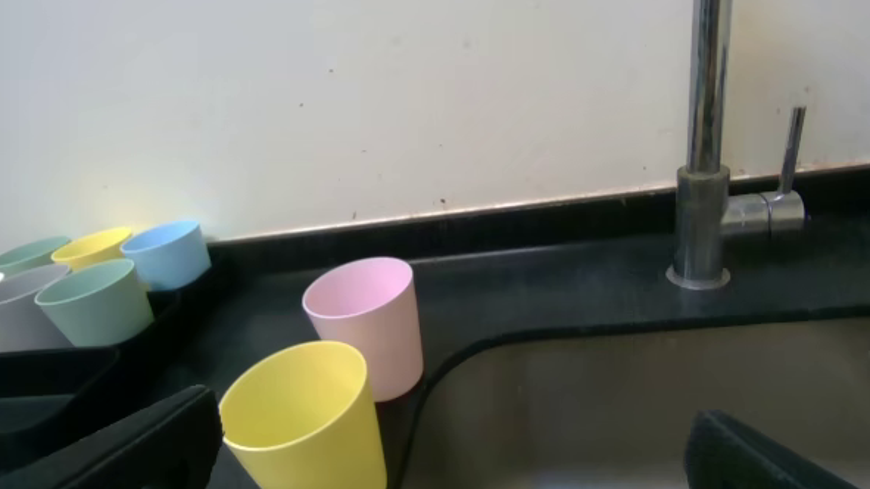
If the arms must not cross, with one working from the image's left and the other from its right, which object goes to the left arm, the mint cup at column 96, row 307 or the yellow cup at column 296, row 405? -> The mint cup.
With the camera looking straight north, which compass direction, east or west, leads from the mint cup at column 96, row 307 toward the yellow cup at column 296, row 405? -> East.
Suppose the image is mirrored top-to-bottom; is the pink cup at column 368, row 292 then positioned higher in it than the yellow cup at column 296, row 405? -> No.
Which edge of the pink cup at column 368, row 292, right or left as the camera sees it, should a person grab to hold it at the end farthest from the gripper? -> Left.
